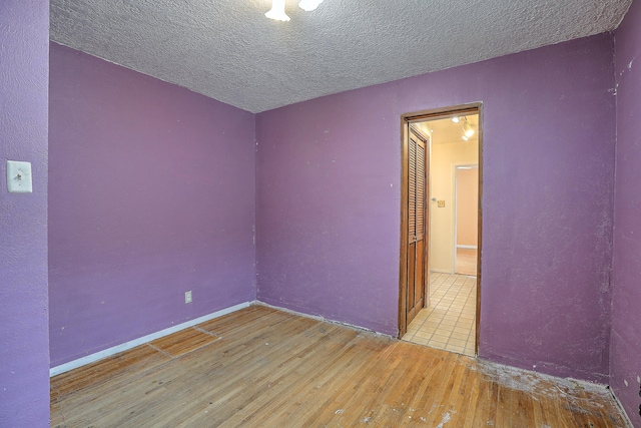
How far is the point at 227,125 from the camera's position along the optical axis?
3.48m

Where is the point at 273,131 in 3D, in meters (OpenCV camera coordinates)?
(-0.57, -1.01, 3.65)

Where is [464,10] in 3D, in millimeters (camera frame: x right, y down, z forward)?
(868, -1227, 1799)

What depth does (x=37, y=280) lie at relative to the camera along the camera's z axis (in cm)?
118

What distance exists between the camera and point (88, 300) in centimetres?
238

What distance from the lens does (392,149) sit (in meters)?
2.85

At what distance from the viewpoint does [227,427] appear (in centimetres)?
170

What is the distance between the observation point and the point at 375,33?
2051 mm

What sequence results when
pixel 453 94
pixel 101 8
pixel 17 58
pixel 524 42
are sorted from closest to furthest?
pixel 17 58, pixel 101 8, pixel 524 42, pixel 453 94

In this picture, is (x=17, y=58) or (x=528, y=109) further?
(x=528, y=109)

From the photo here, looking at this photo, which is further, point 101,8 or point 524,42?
point 524,42

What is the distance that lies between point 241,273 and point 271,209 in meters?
0.86

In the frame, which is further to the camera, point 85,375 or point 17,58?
point 85,375

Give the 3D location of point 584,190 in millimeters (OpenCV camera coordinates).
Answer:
(1841, -161, 2078)

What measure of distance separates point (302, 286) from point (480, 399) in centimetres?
199

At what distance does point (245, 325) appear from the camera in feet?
10.3

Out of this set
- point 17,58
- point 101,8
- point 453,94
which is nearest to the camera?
point 17,58

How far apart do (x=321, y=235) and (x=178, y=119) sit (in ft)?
6.16

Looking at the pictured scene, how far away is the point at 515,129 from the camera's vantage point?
2303 mm

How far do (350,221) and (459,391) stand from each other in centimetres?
169

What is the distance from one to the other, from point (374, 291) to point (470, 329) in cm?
107

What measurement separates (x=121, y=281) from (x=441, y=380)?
2.70 metres

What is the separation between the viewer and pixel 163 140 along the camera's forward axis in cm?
286
